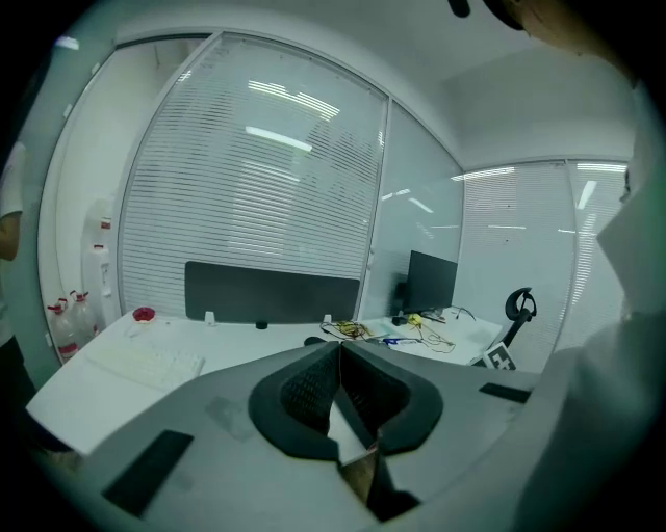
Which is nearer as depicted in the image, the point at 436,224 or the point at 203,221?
the point at 203,221

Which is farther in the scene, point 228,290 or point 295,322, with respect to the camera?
point 295,322

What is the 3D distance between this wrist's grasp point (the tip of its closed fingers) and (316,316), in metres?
0.656

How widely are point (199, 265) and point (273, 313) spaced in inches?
13.89

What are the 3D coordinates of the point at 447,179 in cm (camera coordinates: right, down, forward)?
(109.1, -83.4, 120.8)

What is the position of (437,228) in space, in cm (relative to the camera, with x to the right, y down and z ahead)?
(86.9, -31.7, 117.2)

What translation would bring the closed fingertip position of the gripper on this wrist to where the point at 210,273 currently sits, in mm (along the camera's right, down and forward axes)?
(-477, -21, 394)

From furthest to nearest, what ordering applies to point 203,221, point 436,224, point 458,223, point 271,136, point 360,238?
point 458,223
point 436,224
point 360,238
point 271,136
point 203,221

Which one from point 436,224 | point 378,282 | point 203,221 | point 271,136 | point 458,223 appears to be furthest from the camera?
point 458,223

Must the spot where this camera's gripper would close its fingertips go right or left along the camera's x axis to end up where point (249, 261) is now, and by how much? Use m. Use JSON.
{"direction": "left", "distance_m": 0.359}

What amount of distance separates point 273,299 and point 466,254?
1.857 metres

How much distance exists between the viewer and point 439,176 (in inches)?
44.53

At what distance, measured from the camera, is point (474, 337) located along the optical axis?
2.507 ft

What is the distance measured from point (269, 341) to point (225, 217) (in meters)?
0.506

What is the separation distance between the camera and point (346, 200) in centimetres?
75.7

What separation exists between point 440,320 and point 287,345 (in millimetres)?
1104

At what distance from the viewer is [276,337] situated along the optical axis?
1.853ft

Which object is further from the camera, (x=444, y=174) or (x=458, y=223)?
(x=458, y=223)

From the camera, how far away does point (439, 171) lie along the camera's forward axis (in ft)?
3.703

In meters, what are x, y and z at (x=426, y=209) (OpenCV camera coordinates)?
(0.698, -0.430, 1.065)

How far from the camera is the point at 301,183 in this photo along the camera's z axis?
64.6 cm

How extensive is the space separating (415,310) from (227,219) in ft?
3.568

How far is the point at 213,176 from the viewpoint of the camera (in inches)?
18.86

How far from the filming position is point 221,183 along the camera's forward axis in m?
0.498

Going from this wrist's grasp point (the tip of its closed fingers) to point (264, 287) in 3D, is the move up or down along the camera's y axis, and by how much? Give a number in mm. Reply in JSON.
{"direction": "down", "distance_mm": 36}

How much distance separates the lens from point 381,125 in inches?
31.13

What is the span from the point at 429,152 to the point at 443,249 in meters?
0.871
